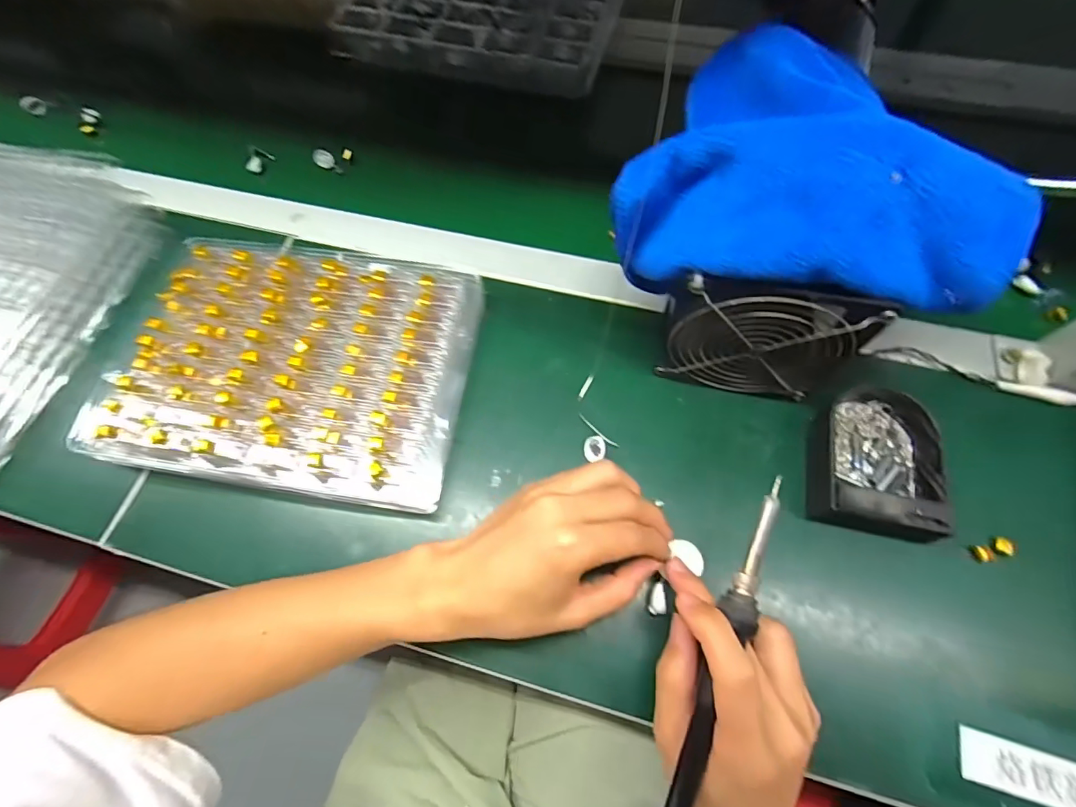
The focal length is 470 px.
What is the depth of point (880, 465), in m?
0.31
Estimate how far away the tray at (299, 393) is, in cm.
37.2
